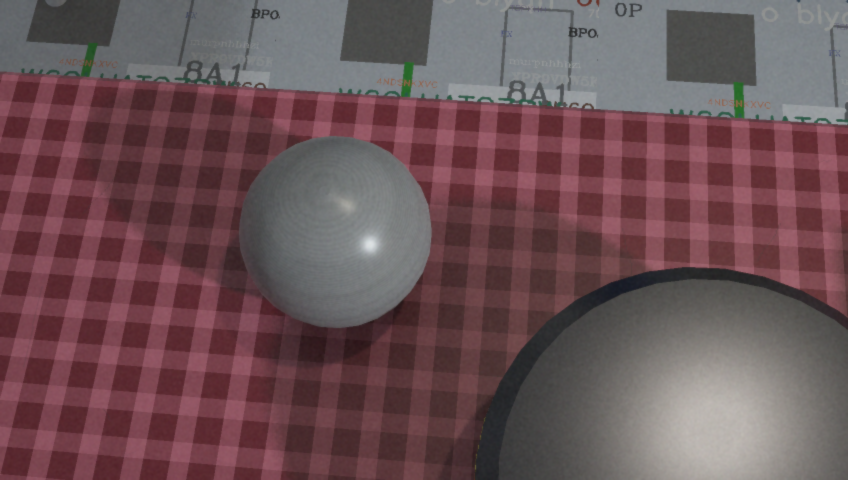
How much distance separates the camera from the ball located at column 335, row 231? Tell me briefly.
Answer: Close to 0.198 meters.
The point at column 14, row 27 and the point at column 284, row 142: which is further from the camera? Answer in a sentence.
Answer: The point at column 14, row 27 lies farther out.
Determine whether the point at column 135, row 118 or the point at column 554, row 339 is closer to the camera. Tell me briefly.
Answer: The point at column 554, row 339.
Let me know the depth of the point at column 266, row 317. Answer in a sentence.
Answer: It's 0.232 meters away.
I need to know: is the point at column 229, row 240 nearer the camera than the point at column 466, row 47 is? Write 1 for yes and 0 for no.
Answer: 1
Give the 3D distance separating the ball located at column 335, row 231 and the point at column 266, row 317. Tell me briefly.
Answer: About 0.043 meters apart.
